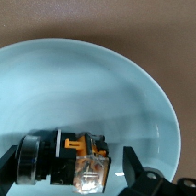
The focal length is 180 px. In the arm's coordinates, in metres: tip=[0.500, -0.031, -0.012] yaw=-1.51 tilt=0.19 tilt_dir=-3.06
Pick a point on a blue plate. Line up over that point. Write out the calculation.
Blue plate: at (59, 90)
Spot straight below the gripper: (73, 151)
Error right in the image: about -0.008 m
Error up in the image: about 0.062 m
Image right, in the arm's axes = (cos(yaw), sin(yaw)) = (cos(-1.51), sin(-1.51)) = (0.061, -0.998)
Image up, in the arm's axes = (-sin(yaw), cos(yaw)) = (0.998, 0.061)
Move = error right * image right + error up * image up = -0.008 * (0.061, -0.998) + 0.062 * (0.998, 0.061) = (0.061, 0.012) m
New position = tip + move = (0.500, -0.031) + (0.061, 0.012) = (0.561, -0.019) m
Length of the move = sqrt(0.061^2 + 0.012^2) = 0.062 m
Already lined up (within 0.02 m)? 0.062 >= 0.02, so no
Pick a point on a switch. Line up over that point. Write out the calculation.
Switch: at (63, 163)
Spot straight below the gripper: (73, 151)
Error right in the image: about -0.004 m
Error up in the image: about 0.017 m (measured parallel to the ground, though from here the point appears below the landing spot)
Image right, in the arm's axes = (cos(yaw), sin(yaw)) = (cos(-1.51), sin(-1.51)) = (0.061, -0.998)
Image up, in the arm's axes = (-sin(yaw), cos(yaw)) = (0.998, 0.061)
Move = error right * image right + error up * image up = -0.004 * (0.061, -0.998) + 0.017 * (0.998, 0.061) = (0.017, 0.005) m
New position = tip + move = (0.500, -0.031) + (0.017, 0.005) = (0.517, -0.026) m
Length of the move = sqrt(0.017^2 + 0.005^2) = 0.018 m
Already lined up (within 0.02 m)? 0.018 < 0.02, so yes
